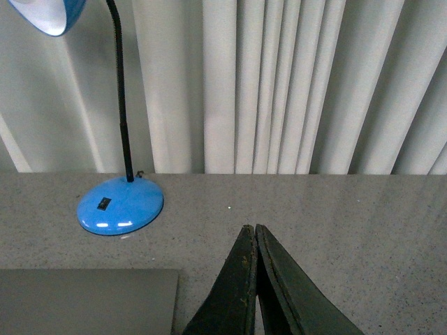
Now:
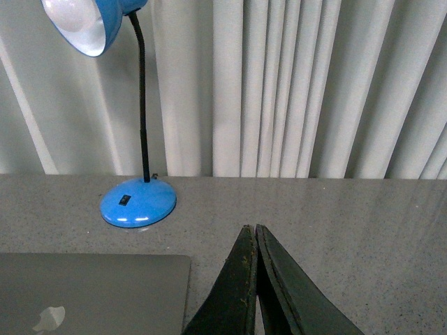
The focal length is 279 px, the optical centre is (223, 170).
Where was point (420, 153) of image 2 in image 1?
[431, 148]
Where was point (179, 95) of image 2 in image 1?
[165, 83]
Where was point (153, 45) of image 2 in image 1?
[133, 24]
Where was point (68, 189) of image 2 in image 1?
[42, 189]
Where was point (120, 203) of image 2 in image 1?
[98, 207]
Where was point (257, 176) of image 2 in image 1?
[253, 172]
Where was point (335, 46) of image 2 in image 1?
[343, 26]
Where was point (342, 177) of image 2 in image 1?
[346, 173]
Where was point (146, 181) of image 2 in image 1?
[129, 180]
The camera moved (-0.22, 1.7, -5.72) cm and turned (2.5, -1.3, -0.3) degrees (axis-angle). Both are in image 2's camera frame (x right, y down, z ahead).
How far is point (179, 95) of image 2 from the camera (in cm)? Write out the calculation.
Same point in image 1: (165, 83)
Lens distortion: small
Without the rotation = (165, 83) rotated by (-2.5, 1.3, 0.3) degrees = (173, 96)
Parallax in x = 173 - 179 = -6 px, too small to triangulate
Depth by eye ~ 52.5 cm
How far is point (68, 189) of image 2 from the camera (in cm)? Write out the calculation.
Same point in image 1: (42, 189)
Lens distortion: small
Without the rotation = (42, 189) rotated by (-2.5, 1.3, 0.3) degrees = (50, 200)
Parallax in x = 50 - 68 = -18 px
Pixels from centre = 50 - 223 = -173 px
Depth = (focal length * move right - pixels from centre * move ahead) / parallax = (279 * (-0.22) - (-173) * (-5.72)) / (-18) = (-61.38 - 989.56) / (-18) = -1050.94 / (-18) = 58.4 cm
